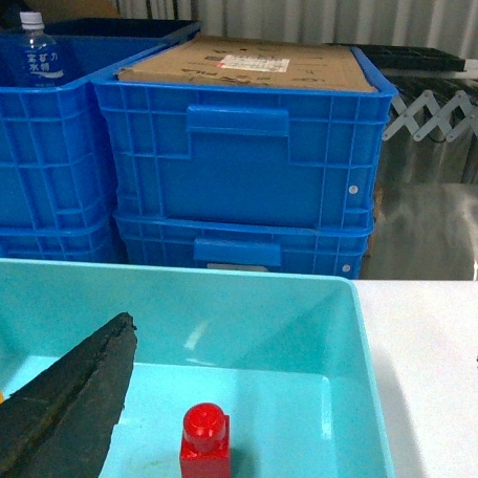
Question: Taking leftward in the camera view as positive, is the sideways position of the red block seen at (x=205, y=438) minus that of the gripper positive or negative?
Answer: Positive

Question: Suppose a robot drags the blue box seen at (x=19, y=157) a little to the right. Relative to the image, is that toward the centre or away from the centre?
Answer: Toward the centre

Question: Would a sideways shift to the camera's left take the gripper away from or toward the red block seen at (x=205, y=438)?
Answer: Toward

